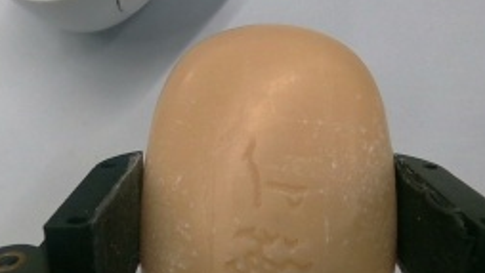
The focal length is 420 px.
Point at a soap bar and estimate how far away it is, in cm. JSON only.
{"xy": [268, 239], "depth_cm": 7.7}
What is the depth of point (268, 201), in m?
0.078
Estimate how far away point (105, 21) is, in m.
0.180
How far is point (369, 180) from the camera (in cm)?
8.4
